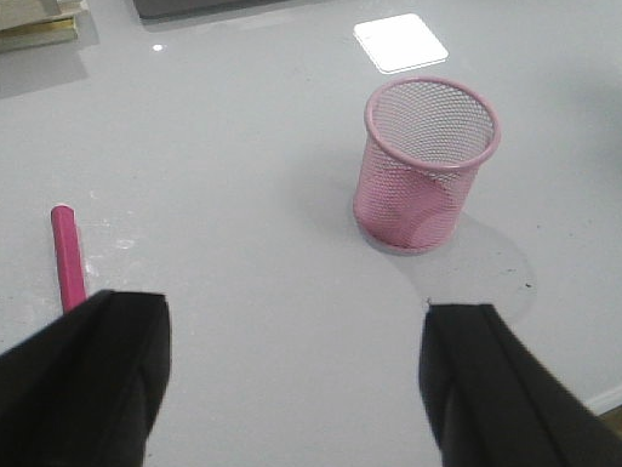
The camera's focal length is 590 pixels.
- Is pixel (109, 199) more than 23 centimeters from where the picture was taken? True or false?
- True.
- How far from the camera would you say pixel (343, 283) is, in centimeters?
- I'd say 42.8 centimeters.
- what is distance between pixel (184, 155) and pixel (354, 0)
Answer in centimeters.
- They're about 28.5 centimeters apart.
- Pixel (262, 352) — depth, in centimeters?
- Approximately 39.4 centimeters.
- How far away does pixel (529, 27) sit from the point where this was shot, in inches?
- That's 24.7 inches.
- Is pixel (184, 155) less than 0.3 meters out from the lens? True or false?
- False.
